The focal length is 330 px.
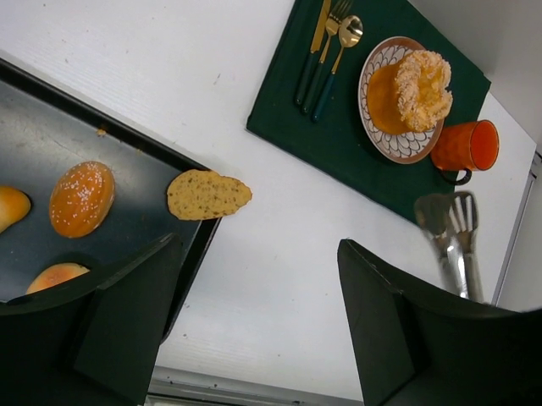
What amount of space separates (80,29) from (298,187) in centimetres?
33.4

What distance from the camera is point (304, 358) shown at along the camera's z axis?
535 mm

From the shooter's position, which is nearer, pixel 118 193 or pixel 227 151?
pixel 118 193

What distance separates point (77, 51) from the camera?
1.174 feet

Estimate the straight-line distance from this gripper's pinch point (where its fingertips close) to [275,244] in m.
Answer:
0.347

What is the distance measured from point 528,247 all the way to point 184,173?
90.1 centimetres

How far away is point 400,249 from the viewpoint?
0.623 meters

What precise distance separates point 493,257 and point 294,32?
0.687 metres

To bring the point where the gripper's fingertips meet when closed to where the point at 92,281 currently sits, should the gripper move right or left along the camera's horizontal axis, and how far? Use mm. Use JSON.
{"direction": "left", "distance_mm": 41}

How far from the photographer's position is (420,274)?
65.6 centimetres

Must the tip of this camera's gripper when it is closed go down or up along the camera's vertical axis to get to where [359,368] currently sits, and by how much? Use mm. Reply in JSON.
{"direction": "down", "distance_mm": 40}

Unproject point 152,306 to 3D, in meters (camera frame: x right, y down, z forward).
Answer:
(-0.040, 0.034, 0.112)

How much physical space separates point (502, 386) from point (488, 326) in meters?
0.011

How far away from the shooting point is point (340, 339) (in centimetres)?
56.9

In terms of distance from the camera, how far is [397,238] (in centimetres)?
61.7

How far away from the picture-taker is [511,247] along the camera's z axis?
826mm

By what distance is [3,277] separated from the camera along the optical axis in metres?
0.342

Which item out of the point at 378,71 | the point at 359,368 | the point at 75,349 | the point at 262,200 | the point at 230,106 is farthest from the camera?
the point at 378,71

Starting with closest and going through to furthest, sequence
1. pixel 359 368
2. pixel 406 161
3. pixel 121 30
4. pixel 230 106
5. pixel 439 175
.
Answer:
1. pixel 359 368
2. pixel 121 30
3. pixel 230 106
4. pixel 406 161
5. pixel 439 175

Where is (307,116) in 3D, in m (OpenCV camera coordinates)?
(0.055, -0.134, 0.496)

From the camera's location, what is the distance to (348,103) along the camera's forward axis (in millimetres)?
532

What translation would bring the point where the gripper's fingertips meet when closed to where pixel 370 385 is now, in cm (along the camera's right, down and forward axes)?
(3.7, 3.9, -4.6)

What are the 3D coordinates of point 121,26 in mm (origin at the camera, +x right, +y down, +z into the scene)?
(-171, -206, 377)

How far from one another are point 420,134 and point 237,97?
34.7 cm

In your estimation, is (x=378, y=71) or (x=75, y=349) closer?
(x=75, y=349)

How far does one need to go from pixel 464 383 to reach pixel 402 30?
0.645 metres
